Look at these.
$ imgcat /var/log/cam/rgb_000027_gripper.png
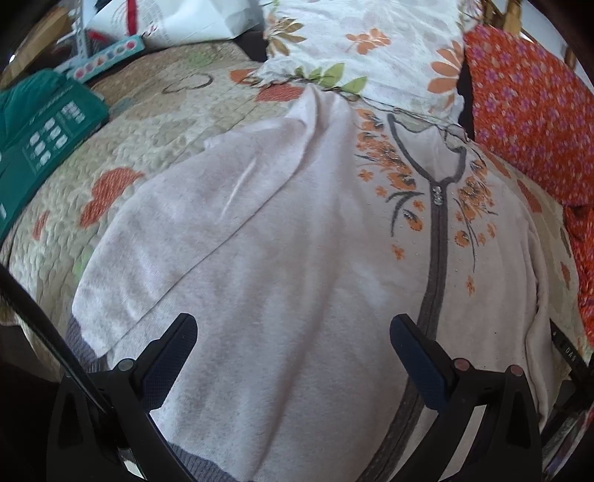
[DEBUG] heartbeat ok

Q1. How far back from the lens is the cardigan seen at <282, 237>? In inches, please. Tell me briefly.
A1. Around 7.2 inches.

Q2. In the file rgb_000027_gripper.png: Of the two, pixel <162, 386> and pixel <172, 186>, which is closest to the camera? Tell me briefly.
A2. Pixel <162, 386>.

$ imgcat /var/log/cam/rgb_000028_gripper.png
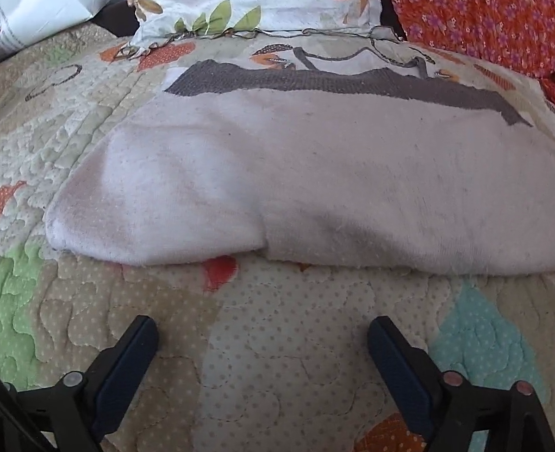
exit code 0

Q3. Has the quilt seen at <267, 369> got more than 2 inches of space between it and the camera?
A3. Yes

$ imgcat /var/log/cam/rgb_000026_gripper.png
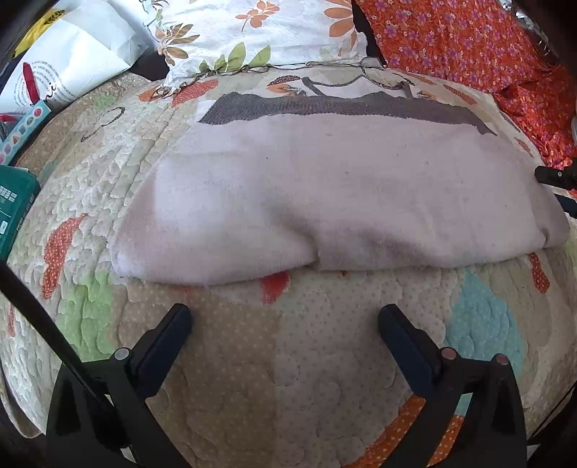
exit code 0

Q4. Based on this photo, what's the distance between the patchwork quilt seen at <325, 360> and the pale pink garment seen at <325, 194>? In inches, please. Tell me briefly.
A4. About 3.2 inches.

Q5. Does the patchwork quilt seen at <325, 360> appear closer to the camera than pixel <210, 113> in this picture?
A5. Yes

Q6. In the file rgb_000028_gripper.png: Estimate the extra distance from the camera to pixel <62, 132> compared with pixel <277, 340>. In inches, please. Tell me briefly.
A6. Something like 4.0 inches.

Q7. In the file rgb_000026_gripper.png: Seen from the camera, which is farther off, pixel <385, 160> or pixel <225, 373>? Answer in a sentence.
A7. I'd go with pixel <385, 160>.

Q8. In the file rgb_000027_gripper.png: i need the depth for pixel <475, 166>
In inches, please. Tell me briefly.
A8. Around 10.4 inches.

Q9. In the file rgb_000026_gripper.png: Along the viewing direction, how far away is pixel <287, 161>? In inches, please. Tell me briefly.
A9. 5.1 inches from the camera.

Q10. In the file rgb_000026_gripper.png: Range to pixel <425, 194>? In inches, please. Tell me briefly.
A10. Estimated at 4.2 inches.

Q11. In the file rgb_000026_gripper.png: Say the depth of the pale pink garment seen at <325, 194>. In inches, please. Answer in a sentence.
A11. It's 4.3 inches away.

